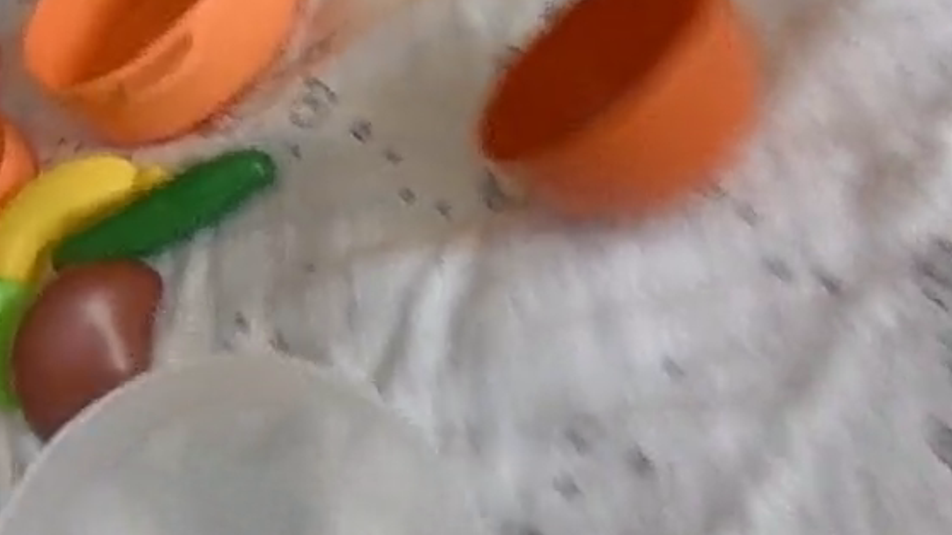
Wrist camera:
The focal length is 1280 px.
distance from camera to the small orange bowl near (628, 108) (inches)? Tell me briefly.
Around 9.7 in.
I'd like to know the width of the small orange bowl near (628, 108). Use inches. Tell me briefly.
About 2.3 in, judging by the image.
